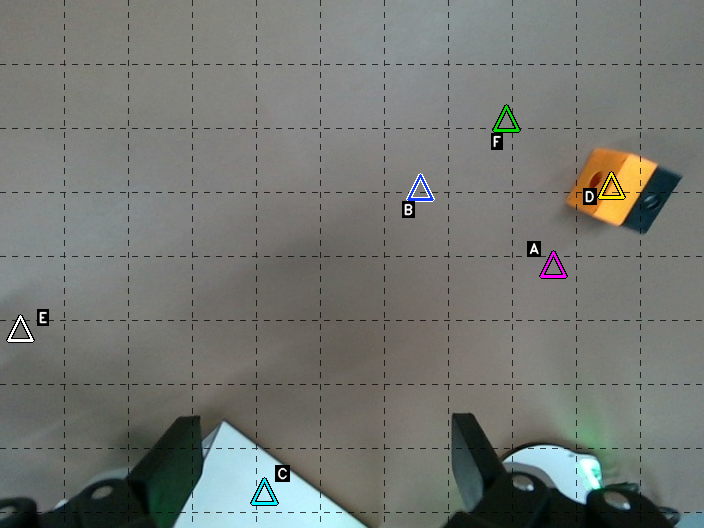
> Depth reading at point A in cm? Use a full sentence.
The estimated depth of point A from the camera is 55.8 centimeters.
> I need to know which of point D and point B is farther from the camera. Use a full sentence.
Looking at point D and point B, the one further back is point B.
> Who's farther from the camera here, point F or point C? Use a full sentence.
Measured from the camera, the farther of point F and point C is point C.
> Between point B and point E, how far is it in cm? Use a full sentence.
The straight-line distance between point E and point B is 60.9 centimeters.
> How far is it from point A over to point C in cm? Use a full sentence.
The distance from point A to point C is 51.6 centimeters.
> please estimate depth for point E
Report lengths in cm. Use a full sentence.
The depth of point E is 61.7 centimeters.
